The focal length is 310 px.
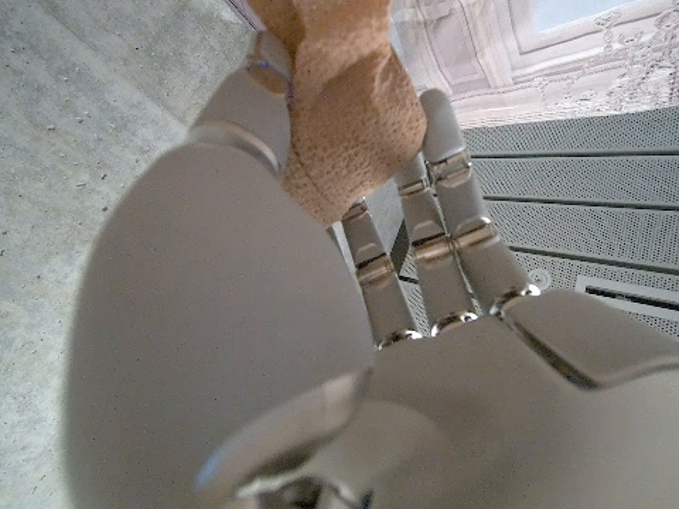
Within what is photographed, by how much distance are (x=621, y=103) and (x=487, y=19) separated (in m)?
0.221

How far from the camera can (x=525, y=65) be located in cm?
40.8

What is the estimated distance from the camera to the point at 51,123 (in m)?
0.578

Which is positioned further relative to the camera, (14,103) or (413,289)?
(413,289)

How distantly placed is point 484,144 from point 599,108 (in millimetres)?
1025

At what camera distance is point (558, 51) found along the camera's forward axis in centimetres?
37.5

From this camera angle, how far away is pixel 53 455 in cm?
64.4

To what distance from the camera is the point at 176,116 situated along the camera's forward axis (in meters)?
0.717

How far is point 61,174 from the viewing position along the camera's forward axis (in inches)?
23.42

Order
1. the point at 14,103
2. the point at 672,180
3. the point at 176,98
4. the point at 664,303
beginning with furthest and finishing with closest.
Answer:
the point at 672,180
the point at 664,303
the point at 176,98
the point at 14,103

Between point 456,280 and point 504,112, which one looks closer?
point 456,280

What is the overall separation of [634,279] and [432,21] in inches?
37.93

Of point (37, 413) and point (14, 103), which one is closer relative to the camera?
point (14, 103)

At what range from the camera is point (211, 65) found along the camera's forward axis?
756mm

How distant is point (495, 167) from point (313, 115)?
55.10 inches

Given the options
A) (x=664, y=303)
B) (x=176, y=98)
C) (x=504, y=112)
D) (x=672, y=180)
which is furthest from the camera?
(x=672, y=180)

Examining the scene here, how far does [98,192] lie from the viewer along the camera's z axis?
2.088 ft

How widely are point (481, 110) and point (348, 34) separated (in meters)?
0.502

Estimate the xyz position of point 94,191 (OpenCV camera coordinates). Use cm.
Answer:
(-46.0, -10.8, 63.2)

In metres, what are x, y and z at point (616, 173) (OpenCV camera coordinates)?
(0.953, -0.257, 1.026)

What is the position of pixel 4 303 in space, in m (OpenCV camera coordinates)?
(-0.554, 0.076, 0.565)

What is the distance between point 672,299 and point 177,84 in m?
1.361

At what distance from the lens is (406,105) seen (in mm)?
112
